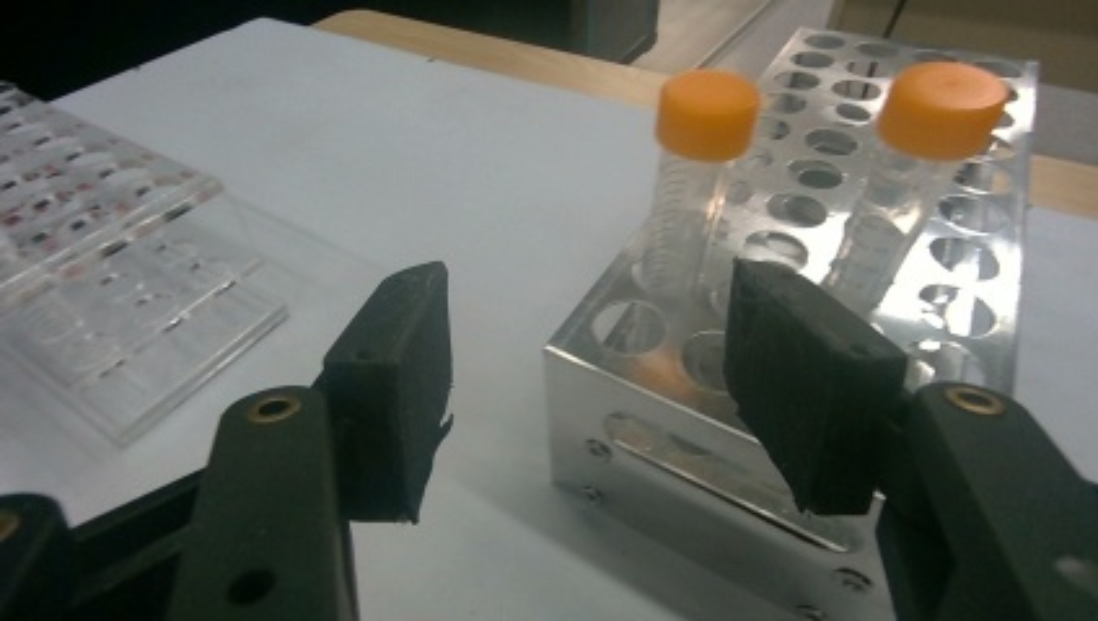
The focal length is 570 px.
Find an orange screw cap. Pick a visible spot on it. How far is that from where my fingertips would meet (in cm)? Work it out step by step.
Where the fingertips would meet: pixel (592, 343), depth ≈ 11.2 cm
Orange screw cap: pixel (708, 115), depth ≈ 11.3 cm
Forward = object depth - fingertip depth = 11.3 - 11.2 = 0.1 cm
Right of the fingertips ≈ 2.3 cm
Down from the fingertips ≈ -4.6 cm
Straight-line distance = √(forward² + right² + down²) = √(0.1² + 2.3² + (-4.6)²) = 5.1 cm
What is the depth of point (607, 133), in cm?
35.5
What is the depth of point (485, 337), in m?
0.24
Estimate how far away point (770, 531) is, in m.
0.14
